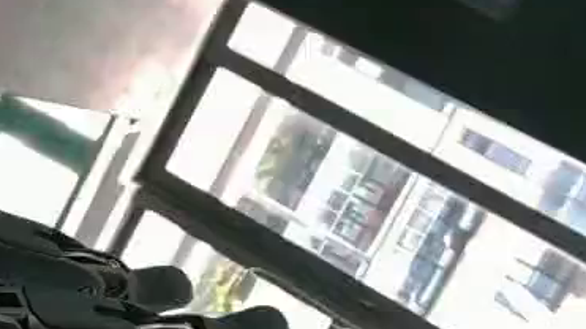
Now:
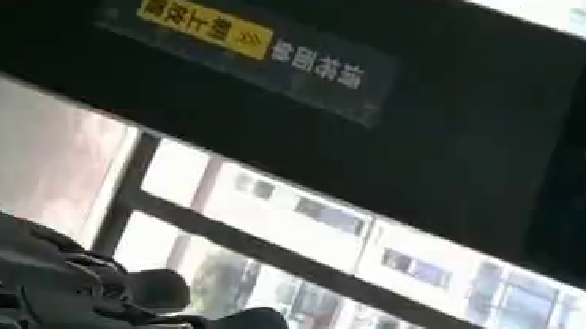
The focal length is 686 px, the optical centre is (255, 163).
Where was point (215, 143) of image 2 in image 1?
[324, 24]
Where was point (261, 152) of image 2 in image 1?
[374, 38]
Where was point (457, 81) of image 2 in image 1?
out of view
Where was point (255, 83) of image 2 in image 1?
out of view
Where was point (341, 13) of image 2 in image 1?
out of view
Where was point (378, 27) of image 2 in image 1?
out of view
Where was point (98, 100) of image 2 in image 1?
out of view
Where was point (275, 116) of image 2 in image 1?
out of view
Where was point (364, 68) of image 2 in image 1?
out of view
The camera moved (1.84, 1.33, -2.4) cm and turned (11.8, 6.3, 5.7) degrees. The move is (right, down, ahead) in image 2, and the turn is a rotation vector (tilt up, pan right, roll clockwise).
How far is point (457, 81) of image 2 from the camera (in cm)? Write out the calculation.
In image 1: out of view, so can't triangulate
Depth by eye ≈ 43.0 cm
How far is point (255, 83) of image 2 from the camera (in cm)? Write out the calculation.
In image 1: out of view, so can't triangulate
Depth by eye ≈ 45.2 cm
